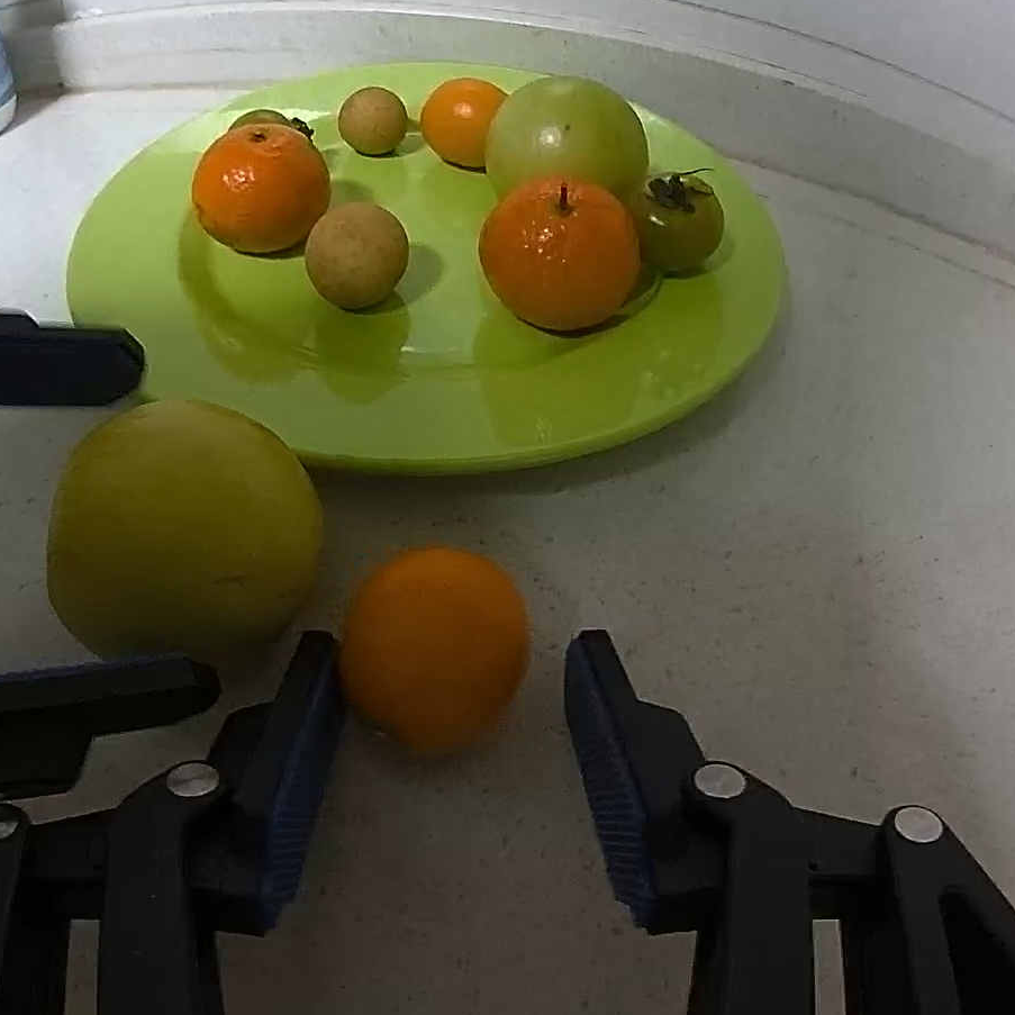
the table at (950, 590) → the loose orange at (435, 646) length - 132 millimetres
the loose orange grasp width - 29 millimetres
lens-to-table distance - 138 millimetres
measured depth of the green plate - 155 millimetres
